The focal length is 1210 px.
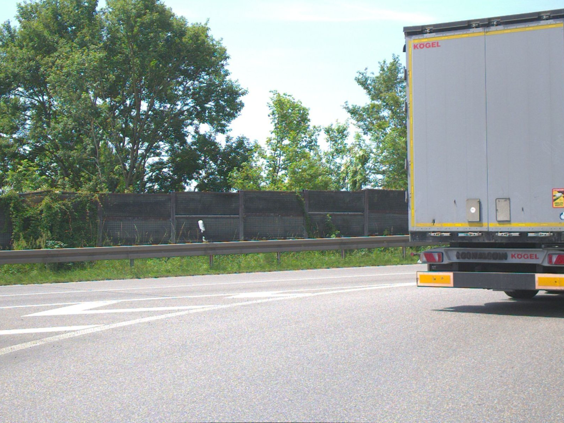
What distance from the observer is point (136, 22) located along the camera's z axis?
1577 inches

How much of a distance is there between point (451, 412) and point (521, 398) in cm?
94

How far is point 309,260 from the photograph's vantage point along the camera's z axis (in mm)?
31347

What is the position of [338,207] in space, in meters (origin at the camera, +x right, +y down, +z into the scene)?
(1.57, -0.12, 33.29)

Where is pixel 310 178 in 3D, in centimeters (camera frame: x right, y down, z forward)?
(80, -91, 3389)

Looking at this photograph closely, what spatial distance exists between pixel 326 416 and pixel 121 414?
1.45 metres

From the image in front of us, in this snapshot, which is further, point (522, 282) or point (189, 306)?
point (189, 306)

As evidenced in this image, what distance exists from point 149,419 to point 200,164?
36156 millimetres

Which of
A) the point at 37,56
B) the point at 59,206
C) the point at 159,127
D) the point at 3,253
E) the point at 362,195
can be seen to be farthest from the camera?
the point at 159,127

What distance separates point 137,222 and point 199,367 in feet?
63.0

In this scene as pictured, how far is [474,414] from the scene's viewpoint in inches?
345

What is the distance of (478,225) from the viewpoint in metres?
15.9

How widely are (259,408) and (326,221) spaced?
2427 cm

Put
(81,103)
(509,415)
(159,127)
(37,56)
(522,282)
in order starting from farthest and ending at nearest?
(159,127), (37,56), (81,103), (522,282), (509,415)

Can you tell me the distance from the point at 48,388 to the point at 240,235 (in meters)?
21.9

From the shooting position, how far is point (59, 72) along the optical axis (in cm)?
3961

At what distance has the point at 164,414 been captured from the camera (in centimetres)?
854

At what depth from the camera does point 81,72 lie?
122 ft

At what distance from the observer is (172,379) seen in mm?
10386

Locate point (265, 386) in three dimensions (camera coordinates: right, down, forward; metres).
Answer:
(-0.14, 1.44, 10.00)

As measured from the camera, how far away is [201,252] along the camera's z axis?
1153 inches

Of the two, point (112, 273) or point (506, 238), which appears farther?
point (112, 273)

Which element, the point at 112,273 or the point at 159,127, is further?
the point at 159,127
